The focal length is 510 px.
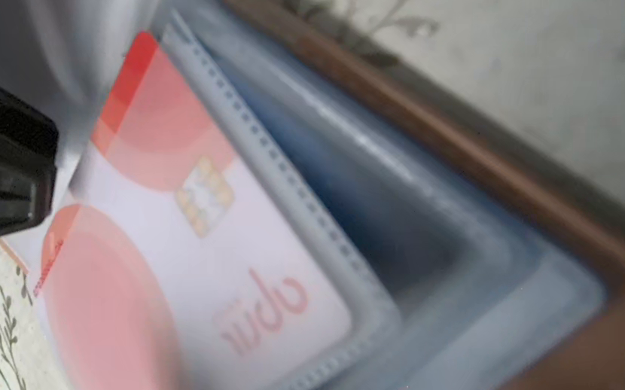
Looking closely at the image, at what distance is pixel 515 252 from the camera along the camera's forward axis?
7.4 centimetres

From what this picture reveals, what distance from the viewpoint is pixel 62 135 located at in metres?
0.12

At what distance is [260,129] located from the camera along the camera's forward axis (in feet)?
0.26

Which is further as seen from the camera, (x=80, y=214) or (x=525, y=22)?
(x=80, y=214)

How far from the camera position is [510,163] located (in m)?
0.07

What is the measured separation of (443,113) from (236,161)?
2.9 cm

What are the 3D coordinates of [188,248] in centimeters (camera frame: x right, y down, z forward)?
(-2.2, 0.9, 8.8)

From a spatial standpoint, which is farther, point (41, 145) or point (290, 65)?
point (41, 145)

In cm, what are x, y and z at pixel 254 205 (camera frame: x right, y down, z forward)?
(-0.9, 0.2, 8.0)

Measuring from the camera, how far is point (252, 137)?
79 mm

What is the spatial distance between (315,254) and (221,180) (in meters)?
0.02

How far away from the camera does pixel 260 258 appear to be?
3.19 inches

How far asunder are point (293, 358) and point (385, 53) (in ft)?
0.14

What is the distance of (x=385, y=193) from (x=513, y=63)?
0.02 metres

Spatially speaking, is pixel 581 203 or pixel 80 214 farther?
pixel 80 214

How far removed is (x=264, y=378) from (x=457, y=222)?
0.121 ft

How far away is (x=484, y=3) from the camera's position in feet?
0.23

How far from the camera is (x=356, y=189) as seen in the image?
80 mm

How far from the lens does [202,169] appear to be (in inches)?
3.27

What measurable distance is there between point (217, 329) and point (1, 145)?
5.5cm

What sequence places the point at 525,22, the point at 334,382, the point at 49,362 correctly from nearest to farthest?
the point at 525,22
the point at 334,382
the point at 49,362

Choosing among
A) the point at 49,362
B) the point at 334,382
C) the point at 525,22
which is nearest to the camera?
the point at 525,22

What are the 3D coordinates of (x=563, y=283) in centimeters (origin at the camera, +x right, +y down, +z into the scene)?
(2.8, 1.0, 7.4)
